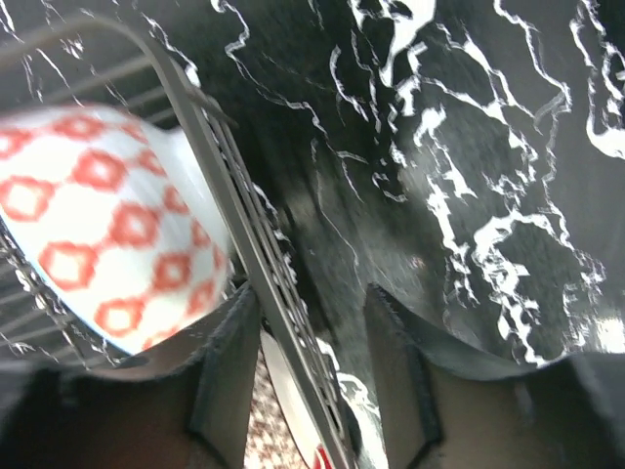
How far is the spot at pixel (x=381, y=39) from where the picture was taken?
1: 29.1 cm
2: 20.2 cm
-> 2
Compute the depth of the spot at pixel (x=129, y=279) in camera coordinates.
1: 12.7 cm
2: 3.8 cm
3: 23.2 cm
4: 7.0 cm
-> 1
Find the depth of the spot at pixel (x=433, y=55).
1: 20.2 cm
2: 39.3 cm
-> 1
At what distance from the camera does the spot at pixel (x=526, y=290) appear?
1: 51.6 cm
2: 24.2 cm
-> 2
